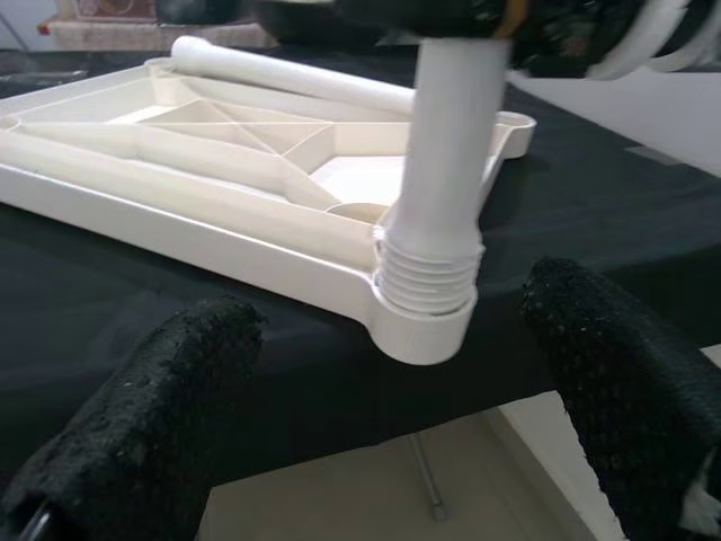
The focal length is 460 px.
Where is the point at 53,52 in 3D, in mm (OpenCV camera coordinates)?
(-552, -386, 822)

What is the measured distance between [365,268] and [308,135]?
0.217 m

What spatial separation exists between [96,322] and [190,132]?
0.768 feet

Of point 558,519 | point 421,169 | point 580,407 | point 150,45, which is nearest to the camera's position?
point 580,407

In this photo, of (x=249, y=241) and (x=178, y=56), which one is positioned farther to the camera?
(x=178, y=56)

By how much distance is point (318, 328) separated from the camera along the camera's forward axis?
0.270 meters

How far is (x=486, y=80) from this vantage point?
171mm

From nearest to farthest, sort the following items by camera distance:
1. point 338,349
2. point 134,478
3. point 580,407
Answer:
1. point 134,478
2. point 580,407
3. point 338,349

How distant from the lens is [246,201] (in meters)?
0.323

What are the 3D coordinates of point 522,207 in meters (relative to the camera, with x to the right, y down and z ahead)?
(0.141, -0.055, 0.412)

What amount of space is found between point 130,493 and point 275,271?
224 millimetres

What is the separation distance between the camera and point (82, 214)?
0.333 metres

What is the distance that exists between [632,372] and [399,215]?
15.4cm

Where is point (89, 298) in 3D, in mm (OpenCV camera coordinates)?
(-170, 18, 287)

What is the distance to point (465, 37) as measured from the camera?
0.159 meters

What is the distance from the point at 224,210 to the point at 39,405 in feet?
0.526

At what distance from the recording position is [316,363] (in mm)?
264

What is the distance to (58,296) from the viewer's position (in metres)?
0.286

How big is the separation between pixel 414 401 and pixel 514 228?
17.1 centimetres

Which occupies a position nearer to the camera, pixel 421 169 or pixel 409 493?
pixel 421 169

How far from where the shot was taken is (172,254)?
311mm

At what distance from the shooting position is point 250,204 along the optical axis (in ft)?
1.053

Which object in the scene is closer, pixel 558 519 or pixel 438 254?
pixel 438 254
